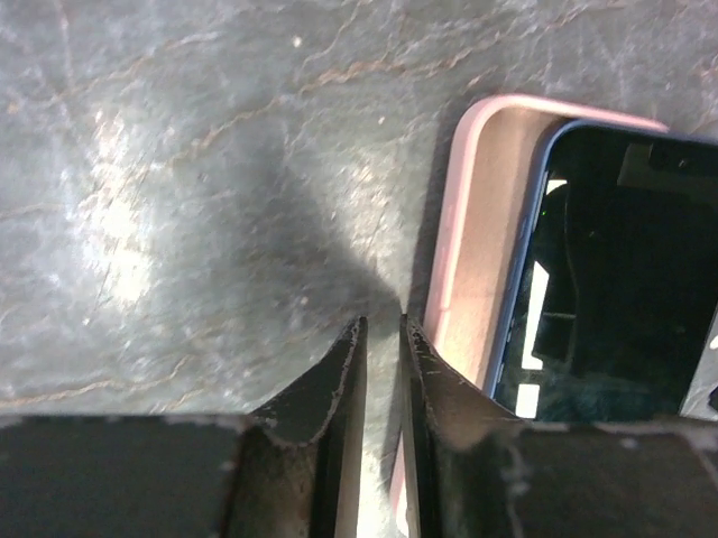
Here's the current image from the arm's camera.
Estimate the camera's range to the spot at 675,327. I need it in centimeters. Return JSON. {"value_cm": 16.4}
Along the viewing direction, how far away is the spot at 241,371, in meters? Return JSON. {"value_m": 0.148}
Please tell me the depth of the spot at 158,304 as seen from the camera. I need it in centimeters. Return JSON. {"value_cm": 13.6}
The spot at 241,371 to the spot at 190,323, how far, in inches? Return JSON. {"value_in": 0.8}
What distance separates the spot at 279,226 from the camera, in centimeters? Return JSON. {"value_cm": 13.7}
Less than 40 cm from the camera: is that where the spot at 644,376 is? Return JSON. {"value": true}
